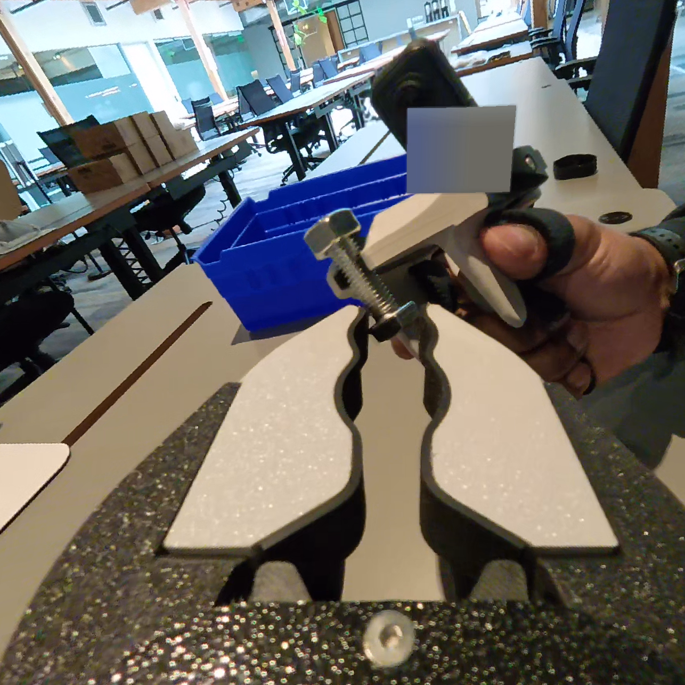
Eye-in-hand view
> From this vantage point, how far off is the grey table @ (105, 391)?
50.6 centimeters
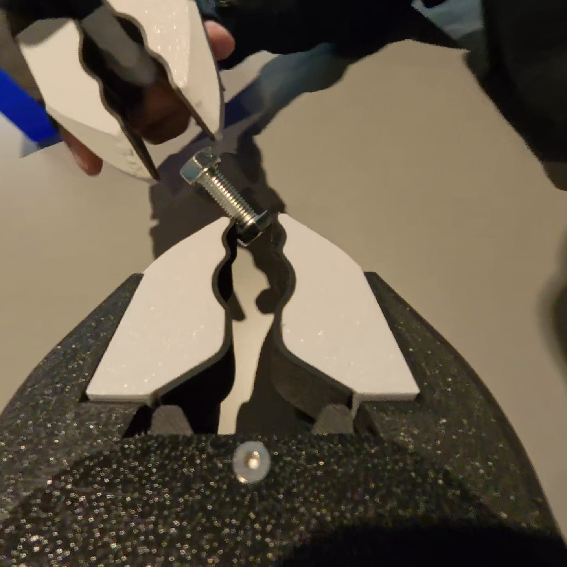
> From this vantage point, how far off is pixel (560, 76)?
19.6 centimeters
